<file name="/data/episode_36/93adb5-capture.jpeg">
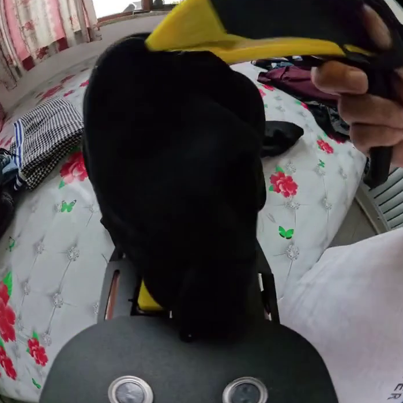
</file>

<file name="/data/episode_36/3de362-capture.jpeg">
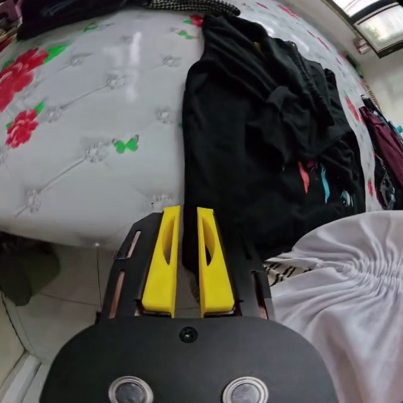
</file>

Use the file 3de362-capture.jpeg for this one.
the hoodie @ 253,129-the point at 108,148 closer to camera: the point at 108,148
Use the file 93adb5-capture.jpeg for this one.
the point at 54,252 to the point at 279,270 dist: 48.2 cm
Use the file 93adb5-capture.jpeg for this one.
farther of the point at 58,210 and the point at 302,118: the point at 302,118
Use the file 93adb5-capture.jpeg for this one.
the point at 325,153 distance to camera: 46.5 cm
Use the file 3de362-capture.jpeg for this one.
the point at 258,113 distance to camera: 26.0 cm
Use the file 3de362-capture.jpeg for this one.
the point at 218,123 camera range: 22.8 cm
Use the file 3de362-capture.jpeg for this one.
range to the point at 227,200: 21.4 cm
